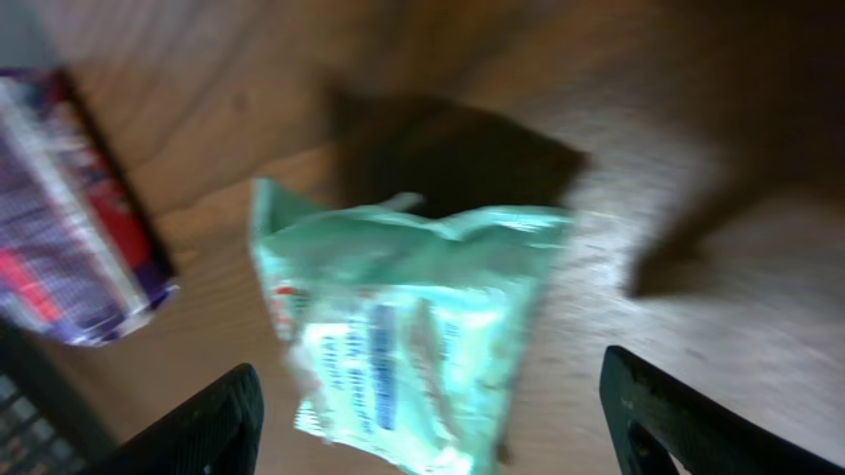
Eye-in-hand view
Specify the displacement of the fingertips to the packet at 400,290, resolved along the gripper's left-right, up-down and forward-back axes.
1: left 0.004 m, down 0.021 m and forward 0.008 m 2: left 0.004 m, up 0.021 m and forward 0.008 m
2
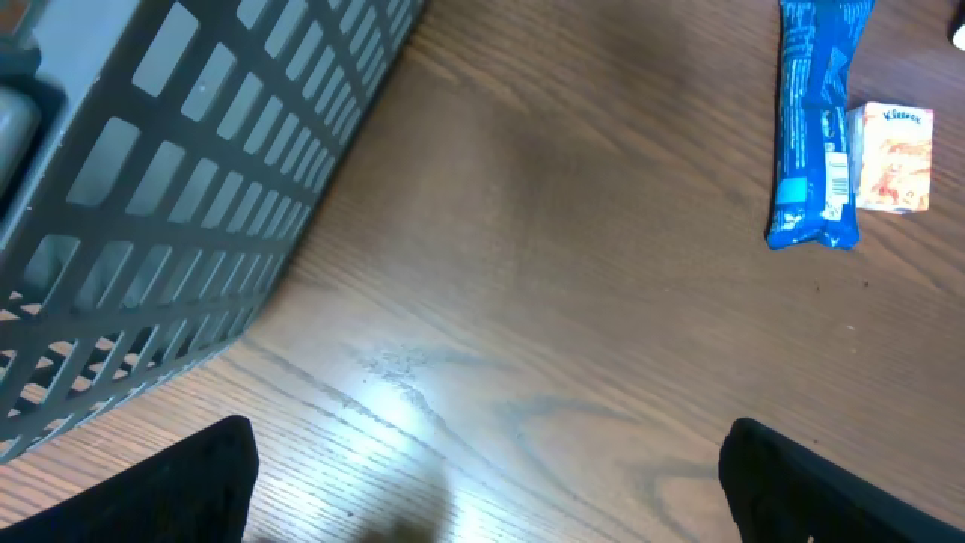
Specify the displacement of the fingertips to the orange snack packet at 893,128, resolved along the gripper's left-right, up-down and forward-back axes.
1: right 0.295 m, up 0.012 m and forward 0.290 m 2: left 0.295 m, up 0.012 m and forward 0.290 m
1
